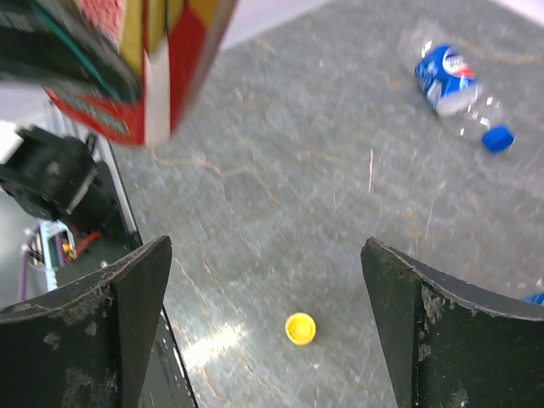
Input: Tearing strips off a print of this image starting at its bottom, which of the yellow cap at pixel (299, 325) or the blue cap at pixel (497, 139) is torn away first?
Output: the yellow cap
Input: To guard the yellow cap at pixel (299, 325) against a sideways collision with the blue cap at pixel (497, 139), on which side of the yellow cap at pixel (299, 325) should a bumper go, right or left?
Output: right
